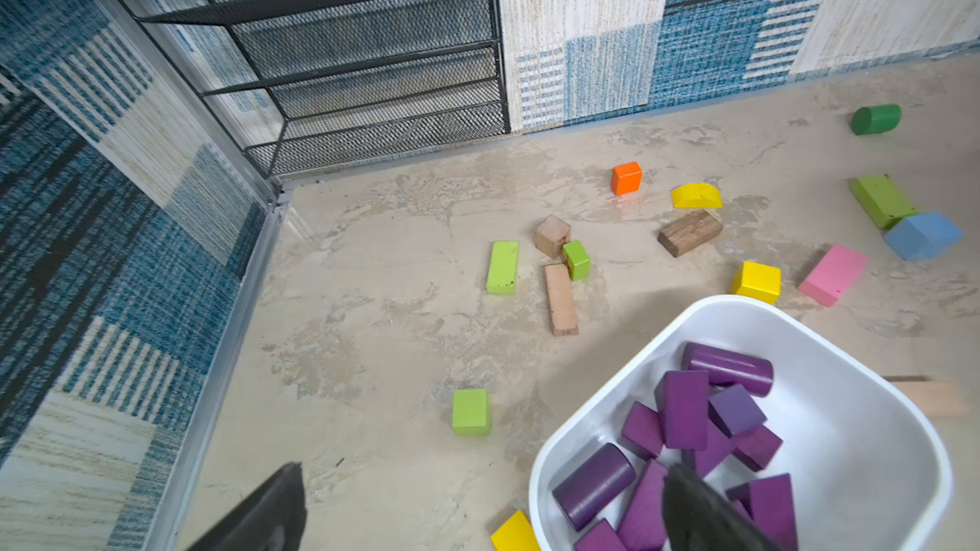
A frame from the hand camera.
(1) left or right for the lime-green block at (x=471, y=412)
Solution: Left.
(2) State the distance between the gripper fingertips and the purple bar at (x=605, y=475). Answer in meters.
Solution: ~0.211 m.
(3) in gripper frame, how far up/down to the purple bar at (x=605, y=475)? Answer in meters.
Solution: Down 0.156 m.
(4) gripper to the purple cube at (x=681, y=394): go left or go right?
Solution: Right.
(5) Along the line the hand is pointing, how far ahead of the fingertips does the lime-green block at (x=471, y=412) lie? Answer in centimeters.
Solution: ~16.3 cm.
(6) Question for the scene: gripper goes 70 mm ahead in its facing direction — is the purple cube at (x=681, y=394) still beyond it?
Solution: Yes.
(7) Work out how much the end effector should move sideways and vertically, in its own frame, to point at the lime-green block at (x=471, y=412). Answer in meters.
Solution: Left 0.011 m, then down 0.150 m.
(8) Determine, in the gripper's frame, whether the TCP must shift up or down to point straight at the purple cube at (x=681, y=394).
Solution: Down.
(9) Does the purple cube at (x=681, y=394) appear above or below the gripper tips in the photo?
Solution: Above.
